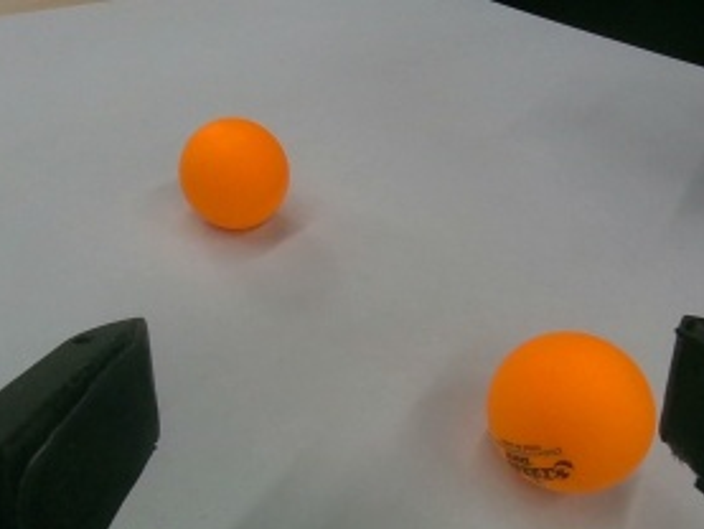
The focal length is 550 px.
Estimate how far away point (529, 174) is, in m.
0.267
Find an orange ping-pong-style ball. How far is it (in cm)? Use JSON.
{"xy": [573, 413], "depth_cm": 12.3}
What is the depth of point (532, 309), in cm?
19.8
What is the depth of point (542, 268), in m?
0.215
